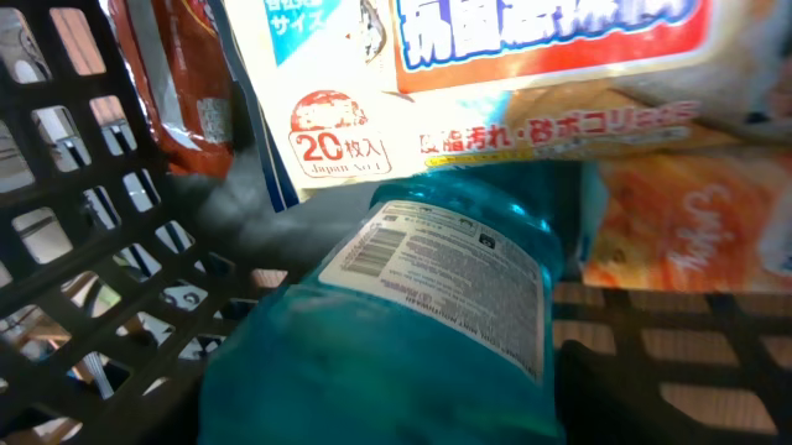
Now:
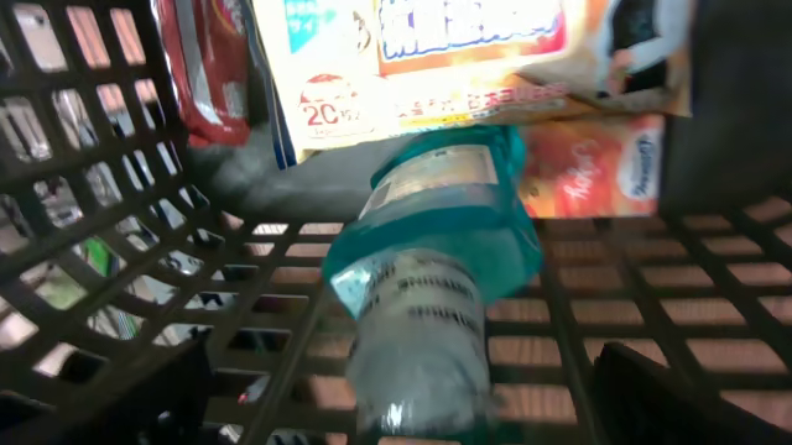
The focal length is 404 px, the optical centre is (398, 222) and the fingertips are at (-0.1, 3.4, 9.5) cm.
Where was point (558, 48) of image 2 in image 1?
[691, 46]
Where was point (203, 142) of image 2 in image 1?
[182, 171]
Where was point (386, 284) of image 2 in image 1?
out of view
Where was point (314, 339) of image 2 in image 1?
out of view
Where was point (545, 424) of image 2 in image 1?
out of view
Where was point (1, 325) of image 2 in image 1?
out of view
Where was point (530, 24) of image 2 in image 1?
[642, 7]
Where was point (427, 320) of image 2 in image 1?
out of view
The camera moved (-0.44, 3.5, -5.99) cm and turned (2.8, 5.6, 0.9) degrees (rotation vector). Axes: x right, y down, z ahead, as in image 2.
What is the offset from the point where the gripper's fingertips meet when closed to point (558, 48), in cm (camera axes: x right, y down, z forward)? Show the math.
In image 1: (691, 46)
Lens distortion: small
With the camera's turn undone = (691, 46) rotated by (-2.8, -5.6, -0.9) degrees = (627, 75)
Shift in x = 627 − 558 = 69 px
Pixels from centre = 627 − 398 = 229 px
Depth = (focal length × move right − pixels from centre × move ahead) ÷ shift = (404 × (-0.44) − 229 × (-5.99)) ÷ 69 = (-177.76 − (-1371.71)) ÷ 69 = 1193.95 ÷ 69 = 17.3 cm
Right of the camera = (x − centre x) × depth ÷ focal length = (558 − 398) × 17.3 ÷ 404 = 6.9 cm
Down from the camera = (y − centre y) × depth ÷ focal length = (48 − 222) × 17.3 ÷ 404 = -7.5 cm
Offset = (right, down, depth) − fingertips = (6.9, -7.5, 17.3) − (-0.1, 3.4, 9.5) = (7.0, -10.9, 7.8) cm
Between the fingers? no
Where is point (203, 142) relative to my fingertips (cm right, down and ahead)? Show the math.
In image 1: (182, 171)
Lens distortion: small
With the camera's turn undone = (182, 171) rotated by (-2.8, -5.6, -0.9) degrees = (129, 192)
Shift in x = 129 − 203 = -74 px
Pixels from centre = 129 − 398 = -269 px
Depth = (focal length × move right − pixels from centre × move ahead) ÷ shift = (404 × (-0.44) − (-269) × (-5.99)) ÷ (-74) = (-177.76 − 1611.31) ÷ (-74) = -1789.07 ÷ (-74) = 24.2 cm
Right of the camera = (x − centre x) × depth ÷ focal length = (203 − 398) × 24.2 ÷ 404 = -11.7 cm
Down from the camera = (y − centre y) × depth ÷ focal length = (142 − 222) × 24.2 ÷ 404 = -4.8 cm
Offset = (right, down, depth) − fingertips = (-11.7, -4.8, 24.2) − (-0.1, 3.4, 9.5) = (-11.6, -8.2, 14.7) cm
Between the fingers? no
